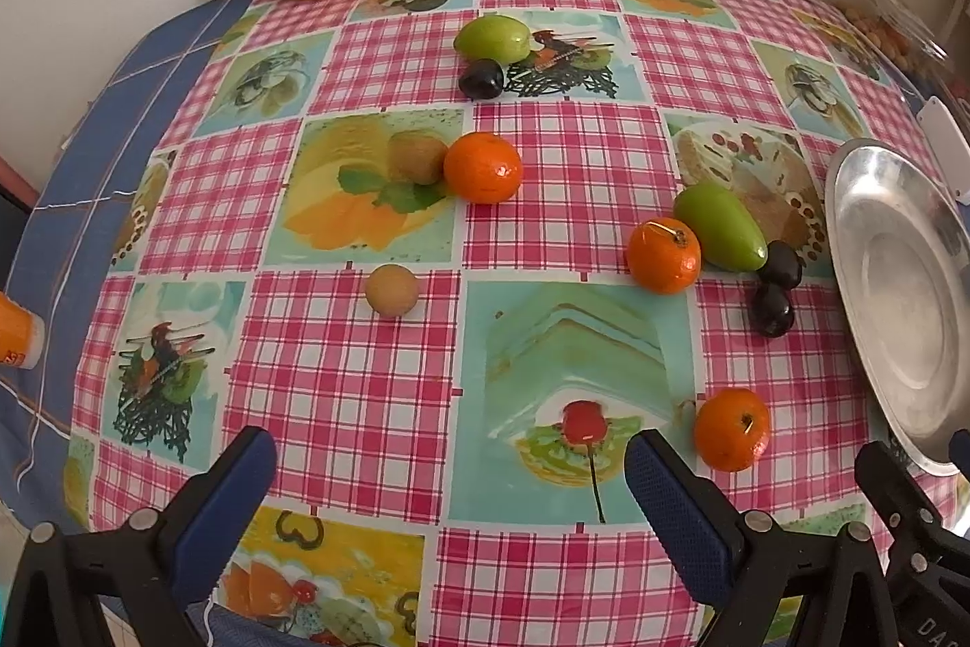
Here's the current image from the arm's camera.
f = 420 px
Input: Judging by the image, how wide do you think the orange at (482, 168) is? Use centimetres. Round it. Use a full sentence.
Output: The breadth of the orange at (482, 168) is about 4 centimetres.
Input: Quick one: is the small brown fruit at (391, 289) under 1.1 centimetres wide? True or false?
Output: false
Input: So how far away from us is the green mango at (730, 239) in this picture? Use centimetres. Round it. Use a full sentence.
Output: The z-distance from the camera to the green mango at (730, 239) is 17 centimetres.
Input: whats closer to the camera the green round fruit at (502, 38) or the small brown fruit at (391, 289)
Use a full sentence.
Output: Weighing the green round fruit at (502, 38) against the small brown fruit at (391, 289) for camera distance, the nearer is the small brown fruit.
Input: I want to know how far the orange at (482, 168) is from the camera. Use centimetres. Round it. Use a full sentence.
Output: In camera coordinates, the orange at (482, 168) has a depth of 20 centimetres.
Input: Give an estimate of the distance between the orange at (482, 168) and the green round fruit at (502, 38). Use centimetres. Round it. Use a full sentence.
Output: A straight line from the orange at (482, 168) to the green round fruit at (502, 38) would be 12 centimetres long.
